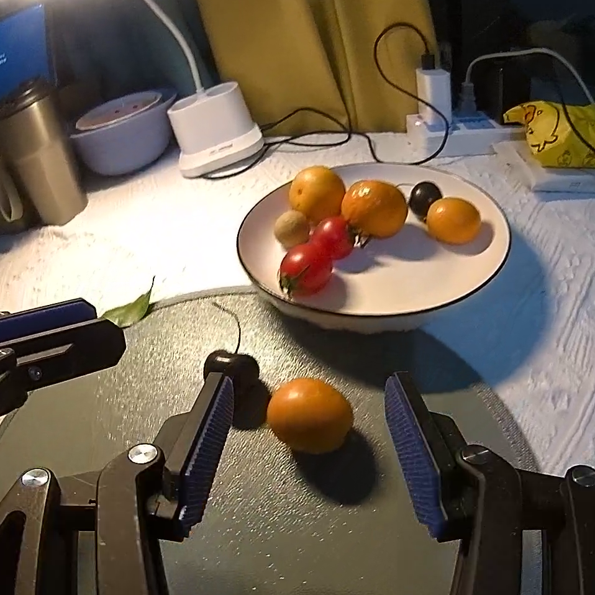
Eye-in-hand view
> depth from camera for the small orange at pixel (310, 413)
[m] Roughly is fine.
About 0.15 m.
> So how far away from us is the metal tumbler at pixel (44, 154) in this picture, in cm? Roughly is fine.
It's about 32 cm away.
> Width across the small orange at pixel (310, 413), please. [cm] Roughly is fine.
4 cm
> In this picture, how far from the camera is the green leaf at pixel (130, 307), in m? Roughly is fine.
0.26 m or so.
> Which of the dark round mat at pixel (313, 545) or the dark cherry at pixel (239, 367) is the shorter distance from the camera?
I'd say the dark round mat.
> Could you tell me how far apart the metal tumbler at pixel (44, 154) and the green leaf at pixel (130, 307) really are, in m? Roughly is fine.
Estimated: 0.23 m.
